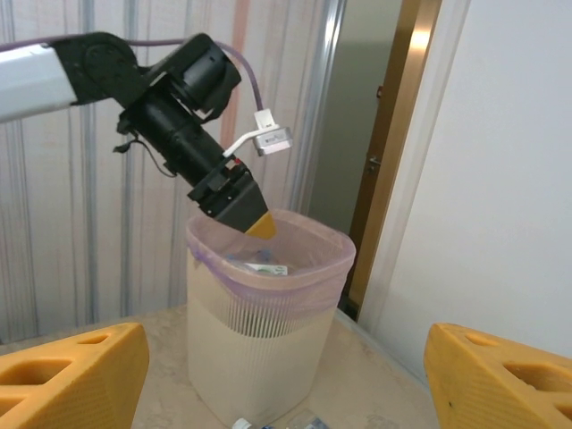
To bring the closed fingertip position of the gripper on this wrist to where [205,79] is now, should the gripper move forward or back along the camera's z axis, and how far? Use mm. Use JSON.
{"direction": "forward", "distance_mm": 275}

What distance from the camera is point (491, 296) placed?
0.688m

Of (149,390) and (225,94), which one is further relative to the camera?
(149,390)

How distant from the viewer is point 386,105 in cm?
214.4

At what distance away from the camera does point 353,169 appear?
8.615 feet

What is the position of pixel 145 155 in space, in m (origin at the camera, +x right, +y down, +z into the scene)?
(-0.301, -0.124, 0.762)

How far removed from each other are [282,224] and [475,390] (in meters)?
0.655

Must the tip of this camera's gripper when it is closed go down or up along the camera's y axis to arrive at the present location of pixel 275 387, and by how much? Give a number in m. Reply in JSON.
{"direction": "down", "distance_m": 0.242}

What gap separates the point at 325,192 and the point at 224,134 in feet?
6.936

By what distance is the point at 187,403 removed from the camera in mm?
603

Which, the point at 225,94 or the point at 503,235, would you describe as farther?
the point at 503,235

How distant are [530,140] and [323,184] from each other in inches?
91.13

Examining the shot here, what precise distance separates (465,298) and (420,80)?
48.4 centimetres

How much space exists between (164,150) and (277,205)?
64.6 centimetres

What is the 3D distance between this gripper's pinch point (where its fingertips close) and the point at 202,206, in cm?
29.5

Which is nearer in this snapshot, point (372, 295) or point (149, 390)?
point (149, 390)

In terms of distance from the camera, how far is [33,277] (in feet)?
2.362

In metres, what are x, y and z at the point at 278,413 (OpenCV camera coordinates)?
(-0.009, 0.340, 0.592)

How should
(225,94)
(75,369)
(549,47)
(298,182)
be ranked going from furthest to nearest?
(298,182) > (549,47) > (225,94) > (75,369)

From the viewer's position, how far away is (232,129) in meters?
0.859

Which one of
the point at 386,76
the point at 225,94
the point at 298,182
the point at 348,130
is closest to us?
the point at 225,94

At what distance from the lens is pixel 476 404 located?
7.0 centimetres

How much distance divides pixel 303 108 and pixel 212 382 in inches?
27.35

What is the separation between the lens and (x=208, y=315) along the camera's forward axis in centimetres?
52.5

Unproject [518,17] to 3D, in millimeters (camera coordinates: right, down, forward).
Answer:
(417, -346, 620)

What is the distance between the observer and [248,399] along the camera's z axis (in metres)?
0.538

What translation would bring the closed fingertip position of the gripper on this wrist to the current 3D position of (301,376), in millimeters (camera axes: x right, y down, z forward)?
(30, 249, 511)
